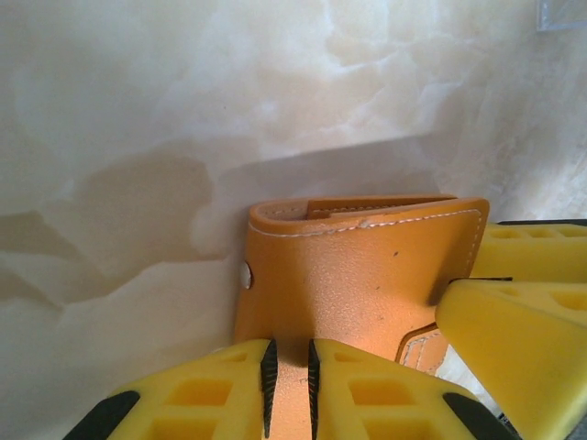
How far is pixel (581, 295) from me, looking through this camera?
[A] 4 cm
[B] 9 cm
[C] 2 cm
B
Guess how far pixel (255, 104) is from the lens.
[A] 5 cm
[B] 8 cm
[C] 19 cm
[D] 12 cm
B
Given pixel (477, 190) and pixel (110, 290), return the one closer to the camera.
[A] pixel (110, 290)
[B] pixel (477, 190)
A
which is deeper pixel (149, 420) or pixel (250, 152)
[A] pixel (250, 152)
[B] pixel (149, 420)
A
